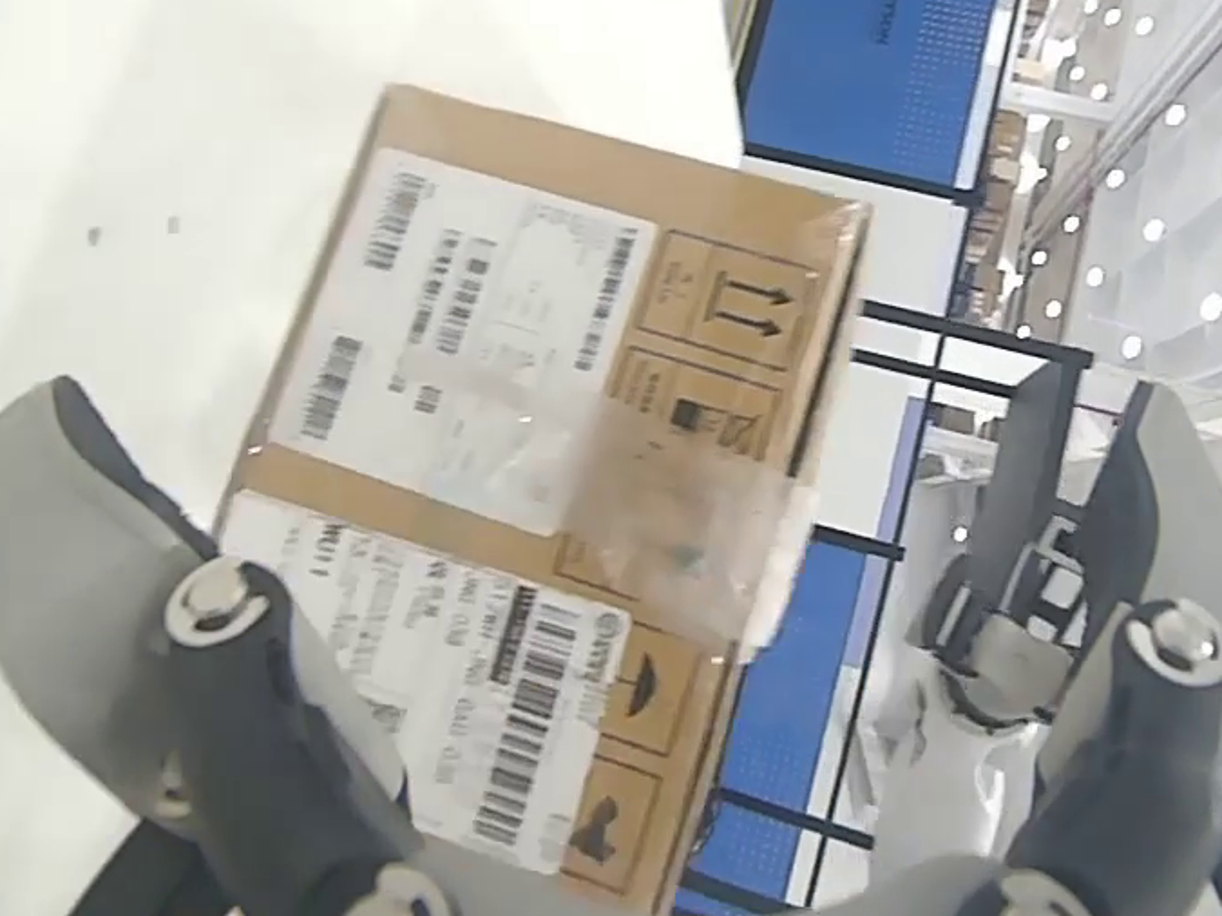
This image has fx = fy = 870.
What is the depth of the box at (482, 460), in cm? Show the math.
Actual size: about 17.0 cm
Opposite edges: (270, 380), (790, 576)
Size in pixels = sqrt((790 - 270)^2 + (576 - 380)^2) = 556 px
Depth = focal length * actual size / size in pixels = 870 * 17.0 / 556 = 26.6 cm
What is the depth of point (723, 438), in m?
0.255
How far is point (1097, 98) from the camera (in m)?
5.340
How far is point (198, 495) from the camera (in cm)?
25.1
